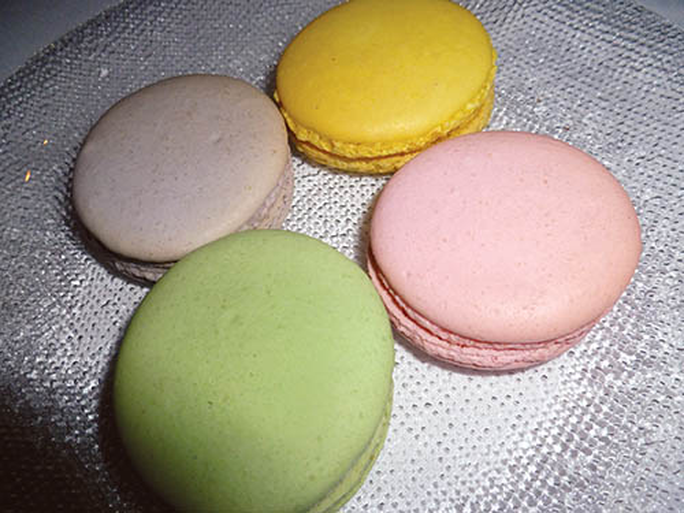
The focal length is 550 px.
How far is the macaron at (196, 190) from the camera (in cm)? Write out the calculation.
Endpoints: (72, 178), (293, 178)
Physical span ≈ 4.7 cm
Apparent span = 293 - 72 = 221 px
Depth = focal length · physical span / apparent span = 550 · 4.7 / 221 = 11.7 cm
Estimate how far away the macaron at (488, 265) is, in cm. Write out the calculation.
Endpoints: (367, 251), (641, 251)
Physical span ≈ 4.9 cm
Apparent span = 641 - 367 = 274 px
Depth = focal length · physical span / apparent span = 550 · 4.9 / 274 = 9.8 cm
